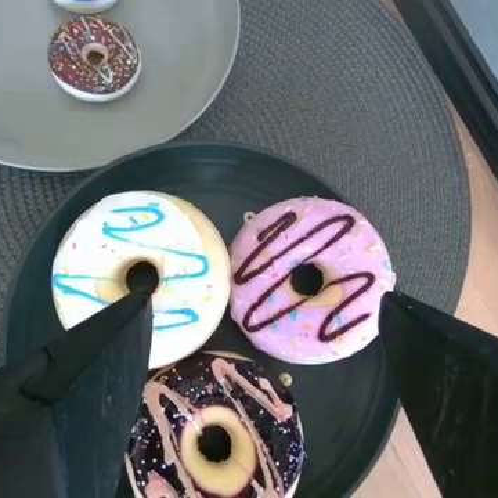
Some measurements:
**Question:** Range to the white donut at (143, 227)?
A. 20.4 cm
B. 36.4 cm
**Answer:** A

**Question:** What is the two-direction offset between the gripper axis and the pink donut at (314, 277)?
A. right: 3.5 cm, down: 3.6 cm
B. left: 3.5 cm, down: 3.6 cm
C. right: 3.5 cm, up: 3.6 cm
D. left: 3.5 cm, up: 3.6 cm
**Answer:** A

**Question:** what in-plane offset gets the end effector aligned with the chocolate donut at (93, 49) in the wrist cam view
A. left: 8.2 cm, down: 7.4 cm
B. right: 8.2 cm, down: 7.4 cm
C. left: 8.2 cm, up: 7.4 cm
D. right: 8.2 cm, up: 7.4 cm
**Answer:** C

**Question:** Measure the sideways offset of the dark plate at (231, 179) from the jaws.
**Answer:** Left: 0.6 cm.

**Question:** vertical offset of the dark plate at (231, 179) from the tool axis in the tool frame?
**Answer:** Up: 0.6 cm.

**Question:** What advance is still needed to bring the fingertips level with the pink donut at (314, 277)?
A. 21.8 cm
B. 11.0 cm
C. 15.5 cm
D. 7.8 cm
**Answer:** B

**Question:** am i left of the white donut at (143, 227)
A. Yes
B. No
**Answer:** B

